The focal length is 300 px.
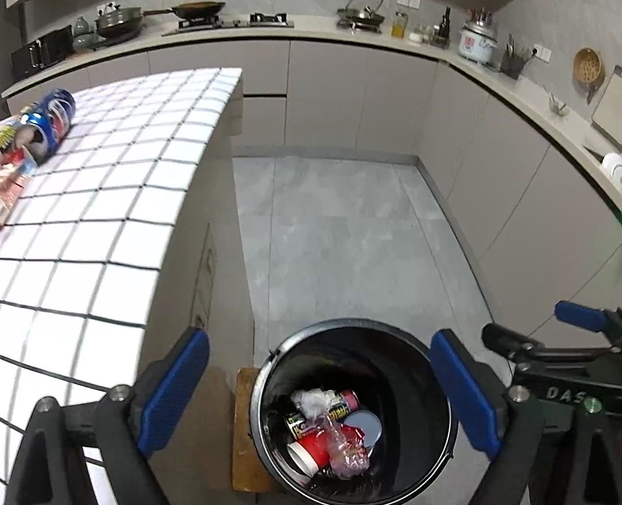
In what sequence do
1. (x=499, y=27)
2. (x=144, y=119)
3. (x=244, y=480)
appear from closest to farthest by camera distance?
(x=144, y=119) < (x=244, y=480) < (x=499, y=27)

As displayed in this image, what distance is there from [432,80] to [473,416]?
177.6 centimetres

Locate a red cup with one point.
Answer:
(312, 449)

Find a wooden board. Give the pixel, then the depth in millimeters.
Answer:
[244,434], 467 millimeters

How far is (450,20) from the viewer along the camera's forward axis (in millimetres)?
1416

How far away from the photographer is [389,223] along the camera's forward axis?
4.834 feet

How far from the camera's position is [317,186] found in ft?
5.325

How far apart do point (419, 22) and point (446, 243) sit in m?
1.540

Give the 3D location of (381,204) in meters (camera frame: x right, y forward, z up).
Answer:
(0.381, 1.569, 0.261)

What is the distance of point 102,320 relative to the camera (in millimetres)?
136

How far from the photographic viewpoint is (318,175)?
168.9cm

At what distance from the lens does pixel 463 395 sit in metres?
0.079

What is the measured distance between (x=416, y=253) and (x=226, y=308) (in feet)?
3.497

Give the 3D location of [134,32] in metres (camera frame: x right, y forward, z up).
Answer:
(-1.116, 1.243, 1.379)

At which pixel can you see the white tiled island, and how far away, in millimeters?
(81,235), 172 millimeters

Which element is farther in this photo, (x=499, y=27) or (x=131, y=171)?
(x=499, y=27)

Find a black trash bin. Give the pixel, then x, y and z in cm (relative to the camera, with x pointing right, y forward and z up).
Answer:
(402, 371), at (13.2, 39.6, -17.3)

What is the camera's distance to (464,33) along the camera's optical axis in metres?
1.243

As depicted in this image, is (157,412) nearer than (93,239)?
Yes

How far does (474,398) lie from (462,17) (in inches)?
92.49

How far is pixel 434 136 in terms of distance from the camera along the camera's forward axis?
59.79 inches
